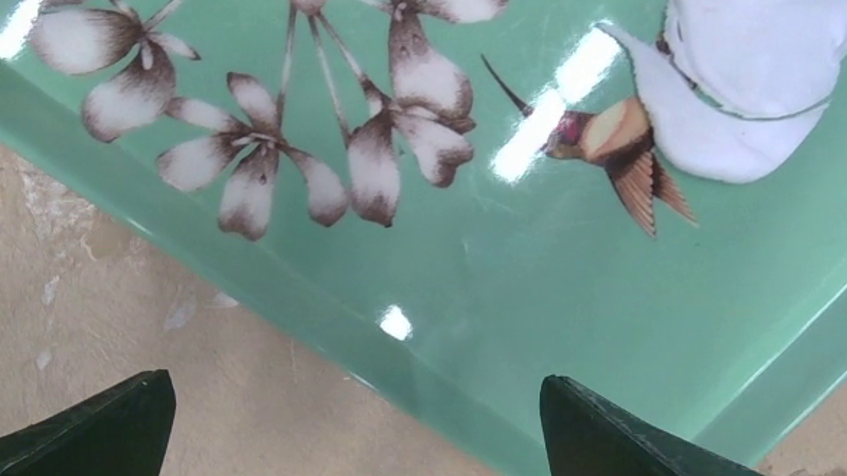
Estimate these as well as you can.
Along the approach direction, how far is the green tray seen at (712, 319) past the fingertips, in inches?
1.9
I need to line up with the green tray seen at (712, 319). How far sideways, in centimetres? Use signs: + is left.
-11.7
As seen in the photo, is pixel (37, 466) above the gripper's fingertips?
no
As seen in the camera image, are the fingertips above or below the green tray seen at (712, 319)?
below
